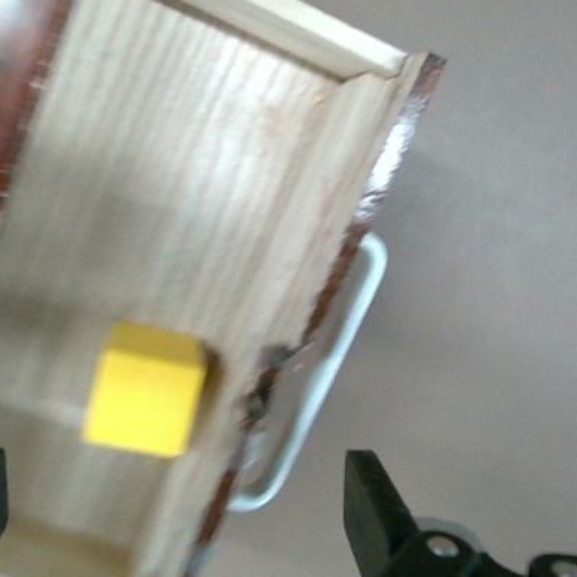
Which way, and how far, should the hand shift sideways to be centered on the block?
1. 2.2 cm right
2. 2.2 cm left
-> 2
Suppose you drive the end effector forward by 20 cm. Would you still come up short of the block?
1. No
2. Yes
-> 1
